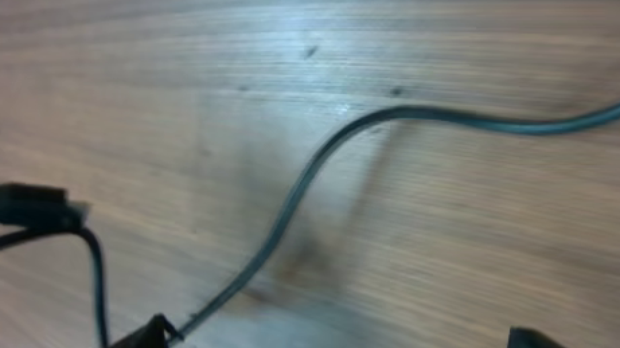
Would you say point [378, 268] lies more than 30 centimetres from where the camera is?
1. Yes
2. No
2. No
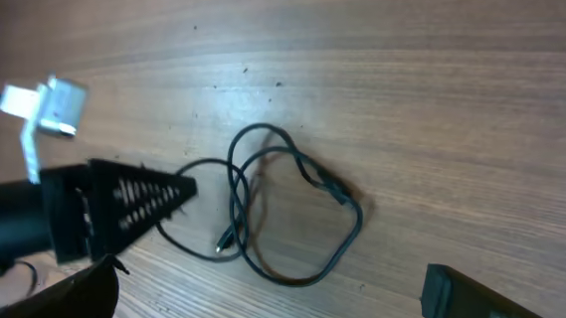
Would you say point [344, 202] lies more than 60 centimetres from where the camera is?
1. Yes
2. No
2. No
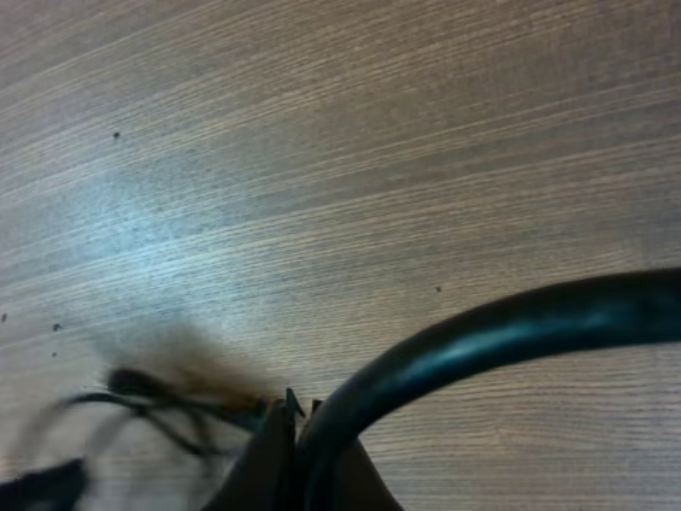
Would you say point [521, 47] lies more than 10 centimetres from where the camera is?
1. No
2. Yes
2. Yes
